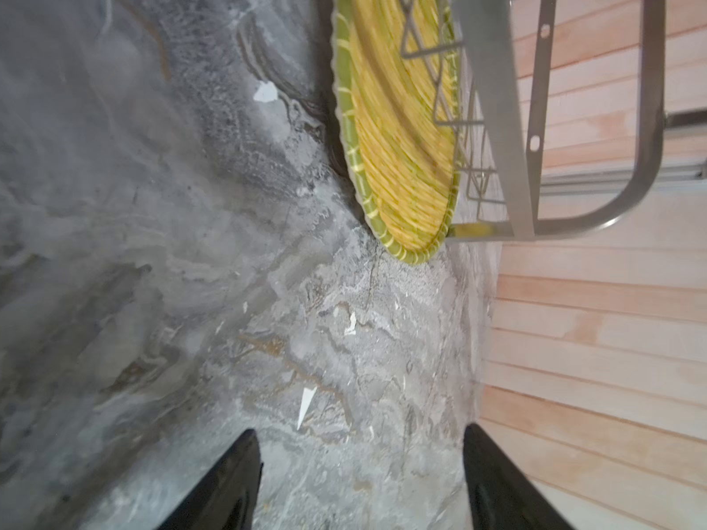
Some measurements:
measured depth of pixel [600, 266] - 61.1 cm.
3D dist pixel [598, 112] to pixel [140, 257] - 71.7 cm.
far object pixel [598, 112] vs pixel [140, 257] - Pixel [598, 112].
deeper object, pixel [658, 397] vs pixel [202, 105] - Pixel [658, 397].
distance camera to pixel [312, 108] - 14.0 cm.
